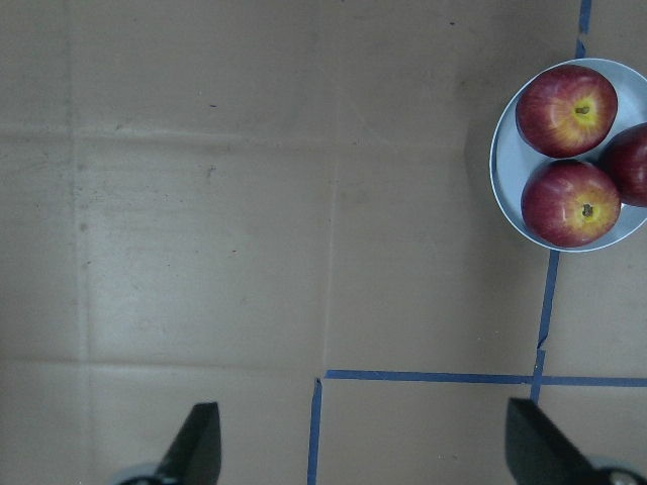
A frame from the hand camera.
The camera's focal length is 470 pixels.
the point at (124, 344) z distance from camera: 47.8 centimeters
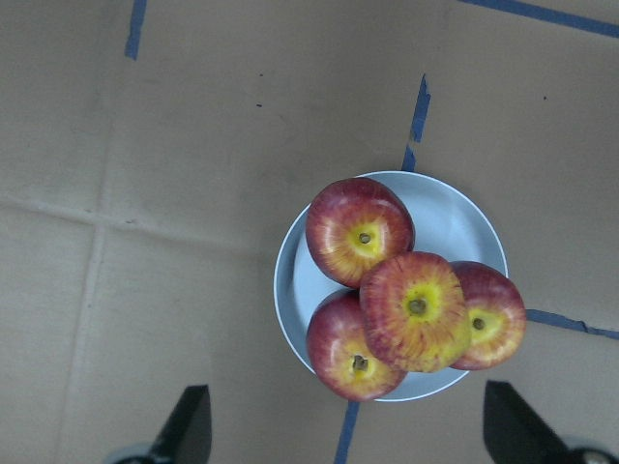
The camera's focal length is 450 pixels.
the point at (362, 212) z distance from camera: 29.1 centimeters
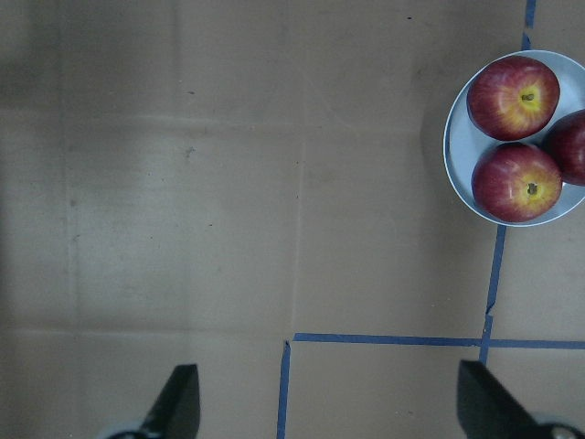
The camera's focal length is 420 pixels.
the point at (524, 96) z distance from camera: 38.5 centimeters
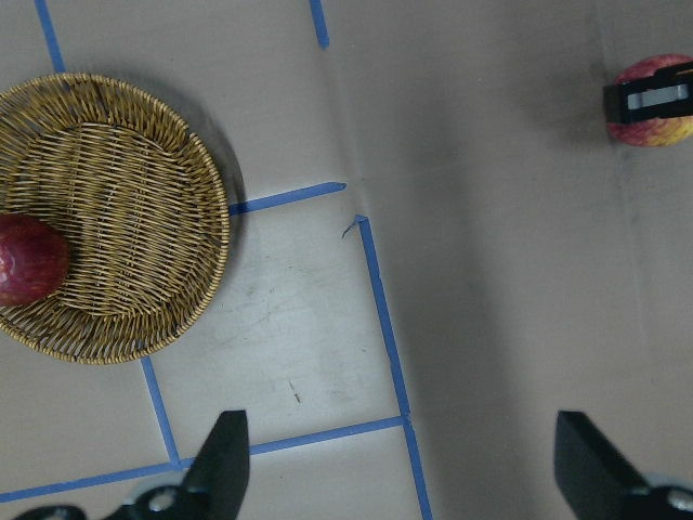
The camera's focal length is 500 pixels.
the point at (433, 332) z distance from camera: 47.2 centimeters
